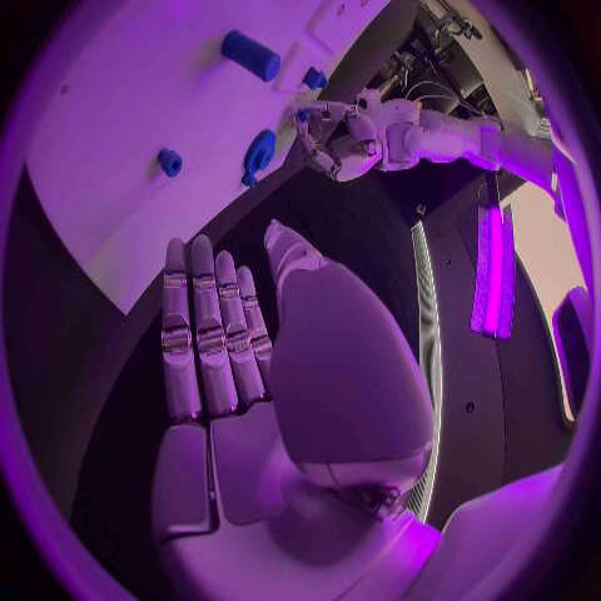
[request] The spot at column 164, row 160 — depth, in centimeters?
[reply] 7.6 cm.
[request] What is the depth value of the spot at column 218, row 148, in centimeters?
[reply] 13.6 cm.
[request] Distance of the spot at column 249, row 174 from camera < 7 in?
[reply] No.
